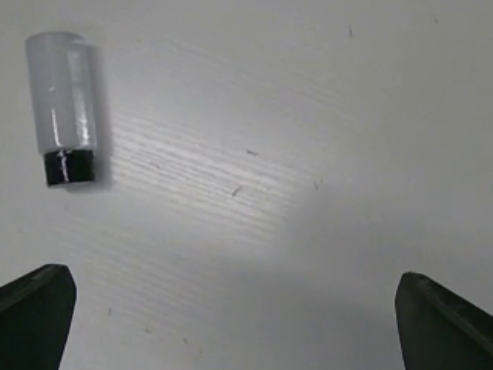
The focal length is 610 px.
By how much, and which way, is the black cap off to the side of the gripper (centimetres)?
left 10.8 cm
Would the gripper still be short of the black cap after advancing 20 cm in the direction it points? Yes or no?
no
